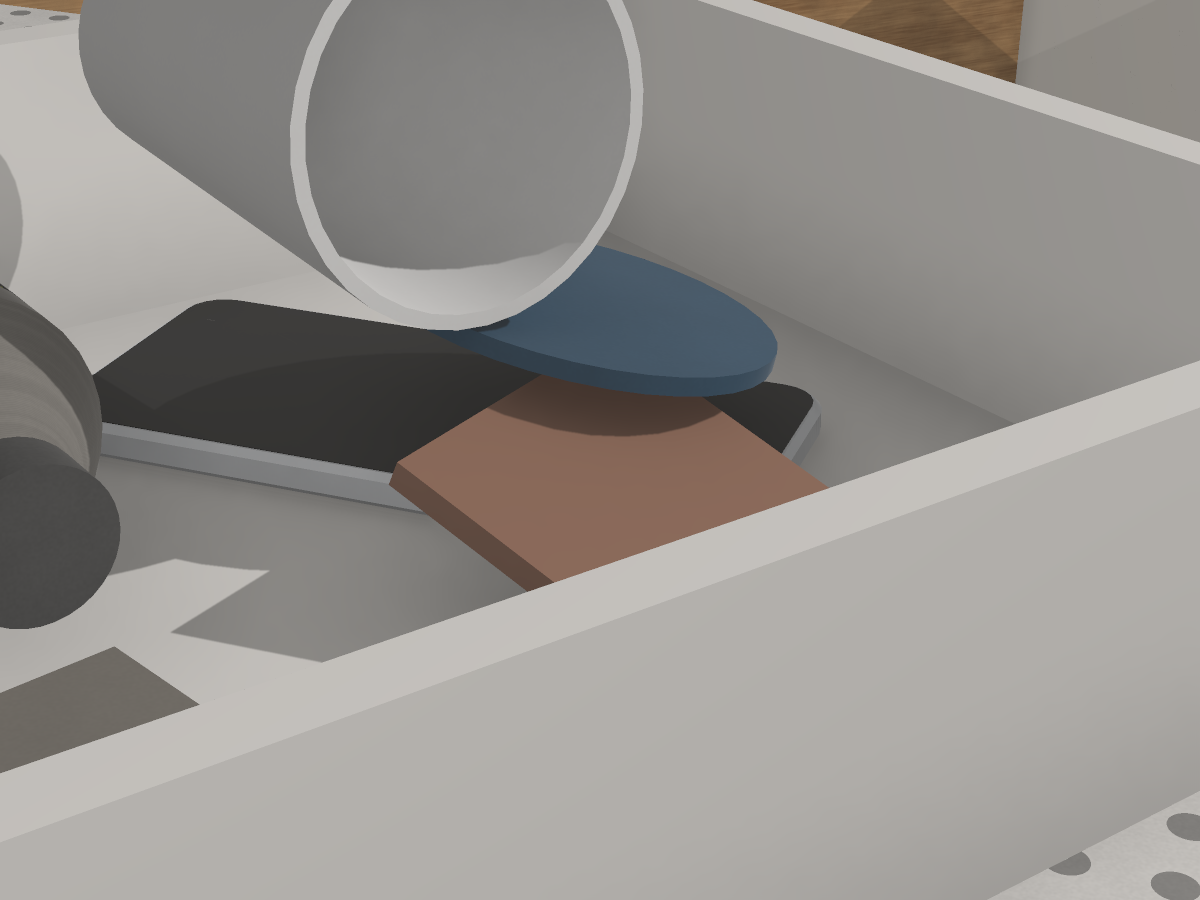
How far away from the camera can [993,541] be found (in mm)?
302

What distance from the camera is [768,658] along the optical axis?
0.923 ft

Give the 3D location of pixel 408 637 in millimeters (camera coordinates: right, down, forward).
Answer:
(-23, 22, 257)

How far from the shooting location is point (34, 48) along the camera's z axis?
0.496m

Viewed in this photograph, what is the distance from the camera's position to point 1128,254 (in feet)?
1.466

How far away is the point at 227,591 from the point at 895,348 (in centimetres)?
18.2

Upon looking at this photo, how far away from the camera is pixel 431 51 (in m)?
0.455

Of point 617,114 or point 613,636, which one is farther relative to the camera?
point 617,114

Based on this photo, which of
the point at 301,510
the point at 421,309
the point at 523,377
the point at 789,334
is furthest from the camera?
the point at 789,334

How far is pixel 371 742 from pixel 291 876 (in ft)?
0.058

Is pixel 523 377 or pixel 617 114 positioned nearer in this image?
pixel 617 114

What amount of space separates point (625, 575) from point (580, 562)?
114 mm

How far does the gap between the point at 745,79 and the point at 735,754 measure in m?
0.282

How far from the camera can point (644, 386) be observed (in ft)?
1.349

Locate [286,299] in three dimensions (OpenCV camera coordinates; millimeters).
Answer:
(-80, -38, 547)

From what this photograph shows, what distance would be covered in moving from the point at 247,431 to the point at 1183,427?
212 millimetres

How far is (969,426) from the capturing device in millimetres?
485

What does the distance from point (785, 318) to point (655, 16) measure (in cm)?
8.6

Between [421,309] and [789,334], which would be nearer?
[421,309]

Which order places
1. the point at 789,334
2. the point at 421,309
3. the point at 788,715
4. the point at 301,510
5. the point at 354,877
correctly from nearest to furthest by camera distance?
the point at 354,877 → the point at 788,715 → the point at 421,309 → the point at 301,510 → the point at 789,334

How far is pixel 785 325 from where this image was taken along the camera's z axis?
1.761 ft

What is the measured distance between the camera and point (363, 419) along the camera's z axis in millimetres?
463

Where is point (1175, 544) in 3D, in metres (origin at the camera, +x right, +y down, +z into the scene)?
(0.088, 0.014, 0.330)
